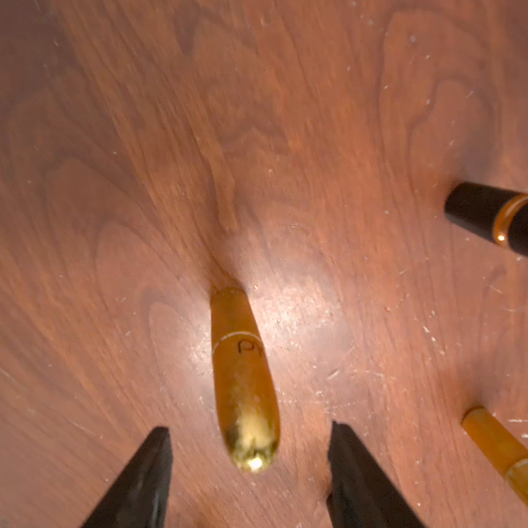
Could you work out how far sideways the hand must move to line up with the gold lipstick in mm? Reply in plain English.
The left-right offset of the gold lipstick with respect to the end effector is 3 mm to the left.
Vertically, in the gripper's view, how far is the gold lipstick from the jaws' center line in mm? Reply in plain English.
Looking through the wrist camera, the vertical separation between the gripper's forward line and the gold lipstick is 9 mm up.
